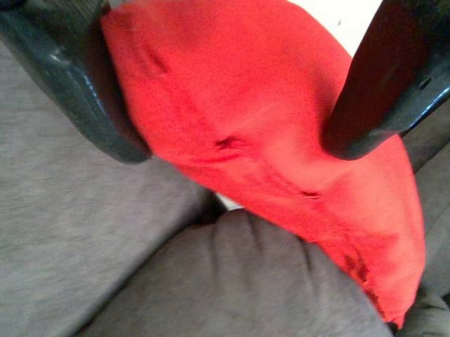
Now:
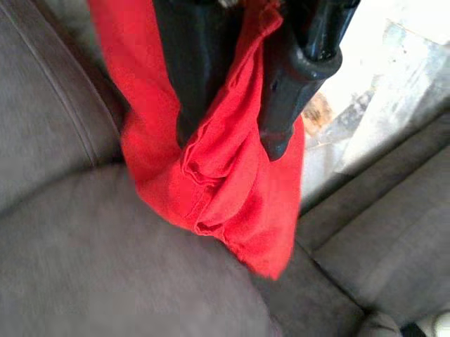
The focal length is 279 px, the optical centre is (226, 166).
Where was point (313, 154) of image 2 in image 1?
hidden
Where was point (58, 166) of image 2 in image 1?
[165, 221]
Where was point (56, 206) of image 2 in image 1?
[190, 280]
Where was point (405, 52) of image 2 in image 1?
hidden
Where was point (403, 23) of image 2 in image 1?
out of view
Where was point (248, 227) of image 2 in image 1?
moved
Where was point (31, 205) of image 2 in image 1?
[157, 277]
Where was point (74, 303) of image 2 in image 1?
out of view
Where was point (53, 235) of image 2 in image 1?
[199, 318]
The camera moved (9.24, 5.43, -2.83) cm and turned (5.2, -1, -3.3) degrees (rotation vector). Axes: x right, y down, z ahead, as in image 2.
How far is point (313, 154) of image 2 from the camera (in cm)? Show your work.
Same point in image 1: hidden, so can't triangulate
Depth ≈ 98.4 cm
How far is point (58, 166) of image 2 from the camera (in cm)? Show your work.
Same point in image 1: (165, 221)
Lens distortion: small
Corrected for the turn = (165, 221) rotated by (-5.2, 1, 3.3) degrees = (165, 244)
Shift in x = 165 - 58 = 107 px
Pixels from centre = 165 - 226 = -61 px
Depth = (focal length * move right - pixels from centre * move ahead) / shift = (279 * 9.24 - (-61) * (-2.83)) / 107 = (2577.96 - 172.63) / 107 = 2405.33 / 107 = 22.5 cm
